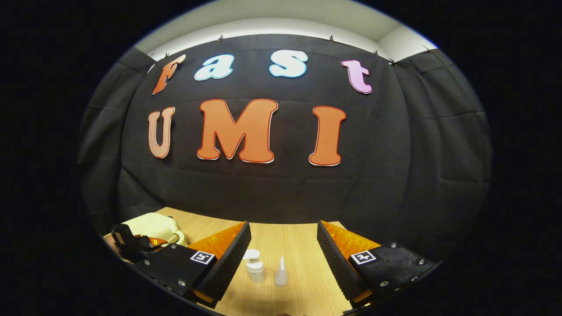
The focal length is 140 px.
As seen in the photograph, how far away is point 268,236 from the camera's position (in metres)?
0.609

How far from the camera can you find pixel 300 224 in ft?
2.365

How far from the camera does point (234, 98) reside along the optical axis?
0.522 meters

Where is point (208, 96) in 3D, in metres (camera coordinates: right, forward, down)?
(-0.316, 0.513, -0.386)

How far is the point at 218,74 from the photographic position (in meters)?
0.488

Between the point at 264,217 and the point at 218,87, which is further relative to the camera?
the point at 264,217

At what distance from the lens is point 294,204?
0.672m

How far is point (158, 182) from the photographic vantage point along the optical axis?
0.599 meters

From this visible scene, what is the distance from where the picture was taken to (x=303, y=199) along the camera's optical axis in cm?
66.7

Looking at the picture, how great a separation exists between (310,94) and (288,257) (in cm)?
76.9

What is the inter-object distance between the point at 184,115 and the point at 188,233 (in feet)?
2.064

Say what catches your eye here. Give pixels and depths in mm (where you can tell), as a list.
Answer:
- pointed tube (281,272)
- black cloth wall (281,184): 638 mm
- pump bottle (254,267)
- suitcase (153,227)

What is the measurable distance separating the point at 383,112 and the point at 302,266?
90.1 centimetres

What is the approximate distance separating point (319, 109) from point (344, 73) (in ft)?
0.963

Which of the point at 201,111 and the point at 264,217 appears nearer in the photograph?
the point at 201,111

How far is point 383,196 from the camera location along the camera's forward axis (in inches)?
27.18

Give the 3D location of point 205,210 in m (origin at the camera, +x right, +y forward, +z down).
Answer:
(-0.380, 0.662, 0.231)
